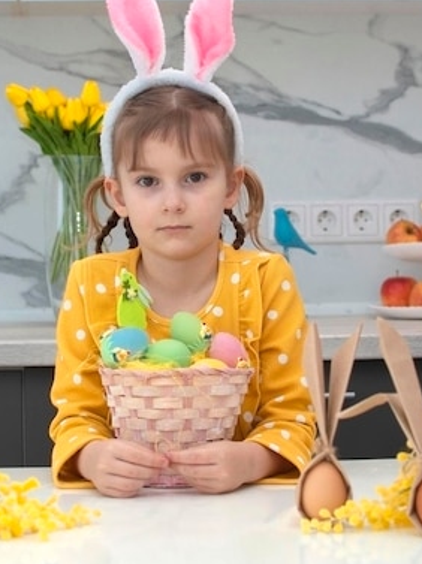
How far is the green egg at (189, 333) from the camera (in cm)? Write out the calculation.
Edge pixels: (191, 313), (191, 353)
Real span ≈ 3.6 cm
Apparent span = 353 - 313 = 40 px
Focal length ≈ 1220 px
Distance from the camera = focal length × real span / apparent span = 1220 × 3.6 / 40 = 109.8 cm
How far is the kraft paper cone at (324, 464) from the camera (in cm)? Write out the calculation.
Edge pixels: (317, 327), (306, 518)
Real span ≈ 13.8 cm
Apparent span = √((317 - 306)² + (518 - 327)²) = 191 px
Distance from the camera = focal length × real span / apparent span = 1220 × 13.8 / 191 = 88.1 cm
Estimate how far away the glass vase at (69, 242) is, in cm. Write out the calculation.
Edge pixels: (59, 155), (57, 310)
Real span ≈ 29.9 cm
Apparent span = √((59 - 57)² + (310 - 155)²) = 155 px
Distance from the camera = focal length × real span / apparent span = 1220 × 29.9 / 155 = 235.3 cm
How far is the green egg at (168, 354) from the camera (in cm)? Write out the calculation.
Edge pixels: (147, 347), (191, 356)
Real span ≈ 3.9 cm
Apparent span = √((191 - 147)² + (356 - 347)²) = 45 px
Distance from the camera = focal length × real span / apparent span = 1220 × 3.9 / 45 = 105.7 cm
